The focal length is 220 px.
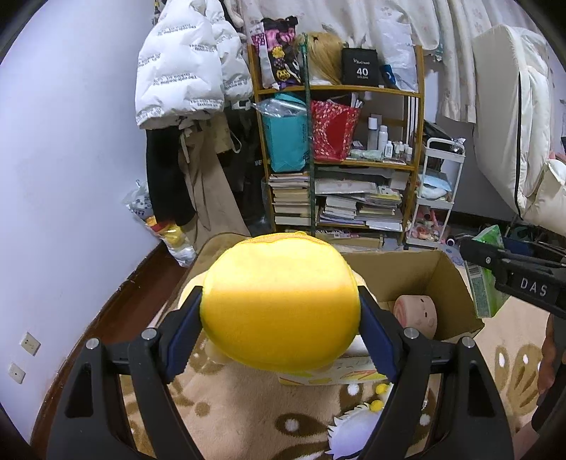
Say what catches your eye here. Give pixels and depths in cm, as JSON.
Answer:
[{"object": "beige carpet", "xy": [247, 407], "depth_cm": 21.2}, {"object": "round yellow plush toy", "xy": [279, 304], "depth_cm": 9.3}, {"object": "pink roll-shaped plush", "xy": [417, 313], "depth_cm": 23.9}]

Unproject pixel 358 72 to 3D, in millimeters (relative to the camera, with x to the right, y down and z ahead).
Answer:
(303, -612, 640)

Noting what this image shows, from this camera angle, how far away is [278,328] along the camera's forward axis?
0.294 feet

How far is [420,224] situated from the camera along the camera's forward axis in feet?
3.263

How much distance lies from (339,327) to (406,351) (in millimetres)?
34

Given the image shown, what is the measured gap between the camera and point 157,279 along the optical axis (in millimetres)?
1069

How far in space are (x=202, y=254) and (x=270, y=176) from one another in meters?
0.510

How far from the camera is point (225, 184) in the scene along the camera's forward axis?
94.3cm

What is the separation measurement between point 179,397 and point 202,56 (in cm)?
83.1

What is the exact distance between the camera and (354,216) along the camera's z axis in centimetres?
101.2

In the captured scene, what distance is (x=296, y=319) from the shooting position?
0.091m

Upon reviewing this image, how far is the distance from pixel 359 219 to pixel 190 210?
31.54 inches

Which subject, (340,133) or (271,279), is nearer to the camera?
(271,279)

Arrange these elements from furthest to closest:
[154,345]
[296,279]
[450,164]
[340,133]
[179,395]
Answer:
[450,164] → [340,133] → [179,395] → [296,279] → [154,345]

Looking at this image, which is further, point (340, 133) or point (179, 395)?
point (340, 133)

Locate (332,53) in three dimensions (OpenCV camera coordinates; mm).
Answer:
(209, -704, 637)

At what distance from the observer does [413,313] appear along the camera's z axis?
241 millimetres

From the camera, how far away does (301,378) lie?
0.685 ft
